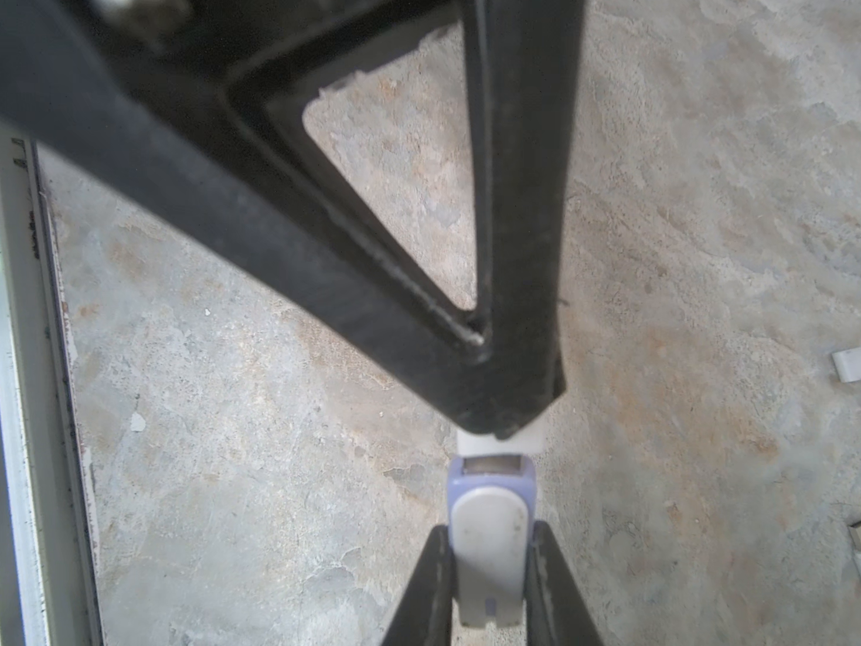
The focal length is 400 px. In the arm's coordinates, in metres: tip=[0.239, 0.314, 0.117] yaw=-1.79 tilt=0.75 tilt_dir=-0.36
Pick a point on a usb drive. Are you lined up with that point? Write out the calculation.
Usb drive: pixel (490, 492)
Spot straight below the gripper: (490, 540)
Error right in the image ≈ -0.003 m
Error up in the image ≈ 0.013 m
Image right, in the arm's axes = (cos(yaw), sin(yaw)) = (cos(-1.79), sin(-1.79)) = (-0.217, -0.976)
Image up, in the arm's axes = (-sin(yaw), cos(yaw)) = (0.976, -0.217)
Move = error right × image right + error up × image up = -0.003 × (-0.217, -0.976) + 0.013 × (0.976, -0.217) = (0.013, 0.000) m
Target = tip + move = (0.239, 0.314) + (0.013, 0.000) = (0.252, 0.314) m
Distance to move = √(0.013² + 0.000²) = 0.013 m
Lined up (within 0.02 m)? 0.013 < 0.02, so yes
